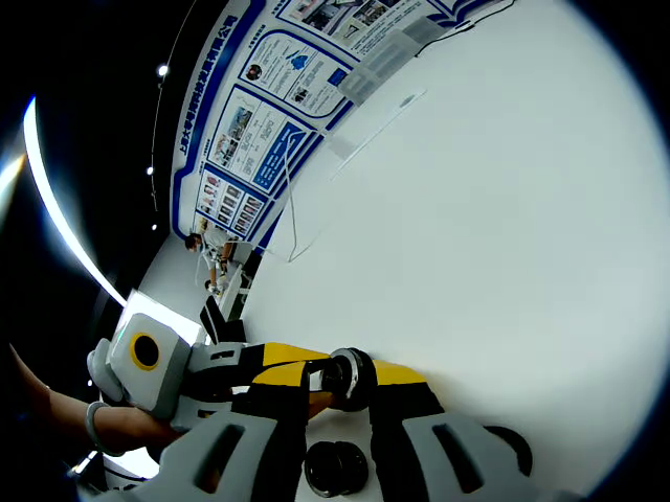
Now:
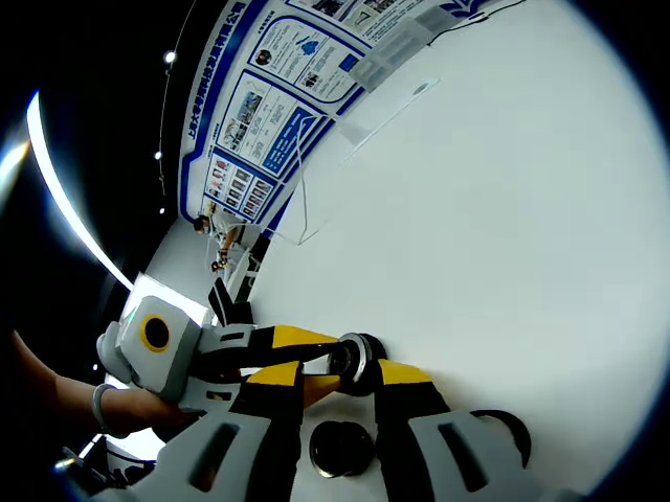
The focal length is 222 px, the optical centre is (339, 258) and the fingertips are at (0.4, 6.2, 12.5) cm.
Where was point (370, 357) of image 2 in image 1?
[362, 372]
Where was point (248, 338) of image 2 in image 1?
[238, 356]
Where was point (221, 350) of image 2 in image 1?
[211, 369]
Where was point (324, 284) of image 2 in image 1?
[314, 302]
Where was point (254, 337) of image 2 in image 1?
[245, 355]
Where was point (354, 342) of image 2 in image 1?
[345, 357]
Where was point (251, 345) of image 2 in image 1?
[241, 363]
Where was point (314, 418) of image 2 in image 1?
[309, 437]
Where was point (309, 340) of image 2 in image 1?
[300, 356]
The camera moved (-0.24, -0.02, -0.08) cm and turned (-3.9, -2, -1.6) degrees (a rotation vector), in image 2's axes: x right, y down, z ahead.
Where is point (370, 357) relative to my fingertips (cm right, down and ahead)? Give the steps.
In image 1: (362, 372)
Lens distortion: small
Corrected for the turn = (362, 372) rotated by (3.9, 2, 1.6) degrees = (366, 355)
Disparity in x = 366 - 370 = -4 px, too small to triangulate
Depth by eye ~ 12.1 cm
Right of the camera ~ 1.9 cm
Down from the camera ~ 5.9 cm
From the fingertips = (right, down, depth) - fingertips = (1.9, 5.9, 12.1) - (0.4, 6.2, 12.5) = (1.5, -0.3, -0.4) cm
Between the fingers? yes
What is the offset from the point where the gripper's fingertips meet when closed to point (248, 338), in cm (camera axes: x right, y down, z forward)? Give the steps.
In image 1: (238, 356)
Lens distortion: too large to triangulate
Depth by eye ~ 15.4 cm
Right of the camera ~ -7.0 cm
Down from the camera ~ 6.2 cm
From the fingertips = (right, down, depth) - fingertips = (-7.0, 6.2, 15.4) - (0.4, 6.2, 12.5) = (-7.4, 0.0, 2.9) cm
Between the fingers? no
